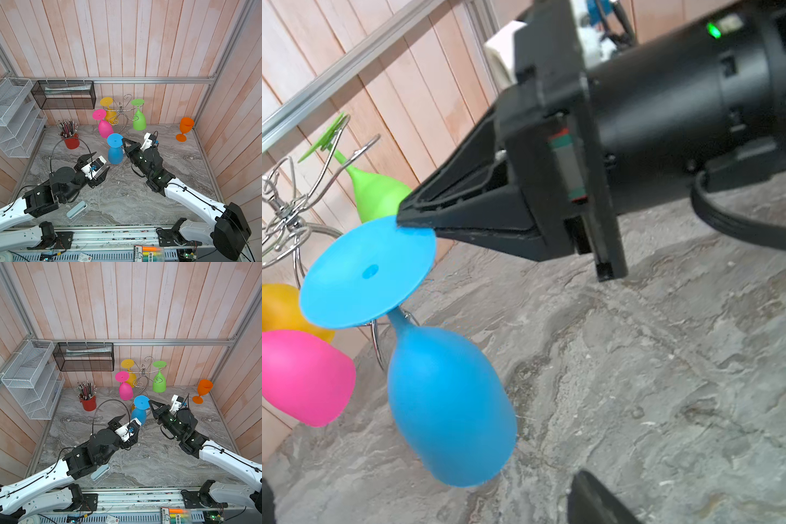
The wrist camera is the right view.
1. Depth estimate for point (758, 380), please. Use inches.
Point (758, 380) sits about 16.7 inches away.
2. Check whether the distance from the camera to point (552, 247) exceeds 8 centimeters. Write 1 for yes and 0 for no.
1
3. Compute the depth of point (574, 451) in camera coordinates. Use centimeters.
I'd estimate 41.5 centimeters.
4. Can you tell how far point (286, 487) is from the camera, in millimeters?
I'd estimate 469 millimeters.
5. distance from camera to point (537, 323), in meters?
I'd estimate 0.555 meters.
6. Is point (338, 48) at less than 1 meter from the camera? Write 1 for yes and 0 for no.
1
